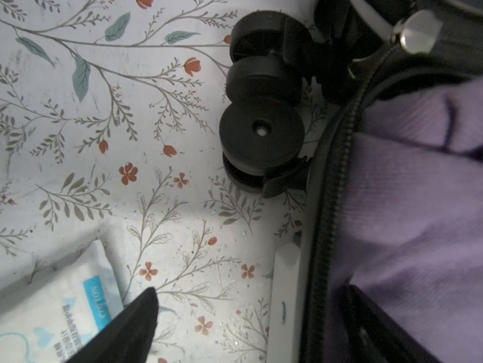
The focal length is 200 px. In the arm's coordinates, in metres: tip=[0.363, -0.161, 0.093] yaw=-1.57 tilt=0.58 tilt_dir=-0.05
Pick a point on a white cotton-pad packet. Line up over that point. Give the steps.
White cotton-pad packet: at (37, 325)
Where the gripper would land: (245, 256)
Error right in the image ≈ -0.154 m
Error up in the image ≈ -0.041 m
Image right, in the arm's axes = (cos(yaw), sin(yaw)) = (cos(-1.57), sin(-1.57)) = (0.001, -1.000)
Image up, in the arm's axes = (-sin(yaw), cos(yaw)) = (1.000, 0.001)
Move = error right × image right + error up × image up = -0.154 × (0.001, -1.000) + (-0.041) × (1.000, 0.001) = (-0.041, 0.154) m
Goal = tip + move = (0.363, -0.161) + (-0.041, 0.154) = (0.322, -0.007) m
Distance to move = √((-0.041)² + 0.154²) = 0.159 m
Lined up before the move (within 0.02 m)? 0.159 ≥ 0.02, so no
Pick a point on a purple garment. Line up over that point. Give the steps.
Purple garment: at (438, 245)
Where the gripper would land: (245, 256)
Error right in the image ≈ 0.072 m
Error up in the image ≈ 0.026 m
Image right, in the arm's axes = (cos(yaw), sin(yaw)) = (cos(-1.57), sin(-1.57)) = (0.001, -1.000)
Image up, in the arm's axes = (-sin(yaw), cos(yaw)) = (1.000, 0.001)
Move = error right × image right + error up × image up = 0.072 × (0.001, -1.000) + 0.026 × (1.000, 0.001) = (0.026, -0.072) m
Goal = tip + move = (0.363, -0.161) + (0.026, -0.072) = (0.389, -0.233) m
Distance to move = √(0.026² + (-0.072)²) = 0.077 m
Lined up before the move (within 0.02 m)? 0.077 ≥ 0.02, so no
